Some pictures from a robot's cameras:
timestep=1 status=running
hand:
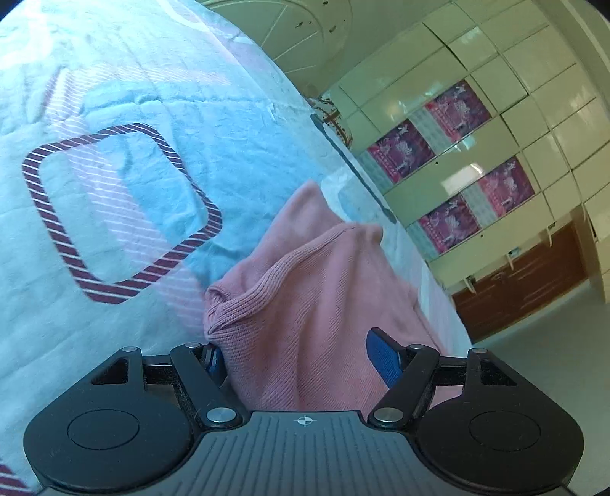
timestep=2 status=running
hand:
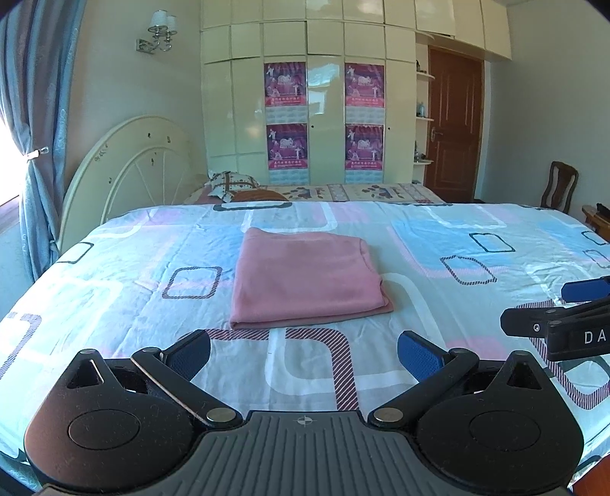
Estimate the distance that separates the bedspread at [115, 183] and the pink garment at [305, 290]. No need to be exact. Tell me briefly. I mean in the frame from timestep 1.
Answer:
Close to 132 mm.
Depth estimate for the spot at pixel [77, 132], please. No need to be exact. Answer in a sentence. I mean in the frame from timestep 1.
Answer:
The spot at pixel [77, 132] sits about 115 mm away.
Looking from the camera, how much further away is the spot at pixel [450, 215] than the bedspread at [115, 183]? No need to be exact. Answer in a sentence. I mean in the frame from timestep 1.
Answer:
It's 2081 mm farther away.
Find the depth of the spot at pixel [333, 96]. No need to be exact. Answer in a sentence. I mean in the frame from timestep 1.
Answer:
I'd estimate 2085 mm.
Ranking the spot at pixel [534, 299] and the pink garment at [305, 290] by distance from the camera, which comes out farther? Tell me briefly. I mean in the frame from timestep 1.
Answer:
the spot at pixel [534, 299]
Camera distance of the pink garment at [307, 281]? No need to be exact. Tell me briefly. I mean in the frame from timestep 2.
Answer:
Estimated at 465 mm.
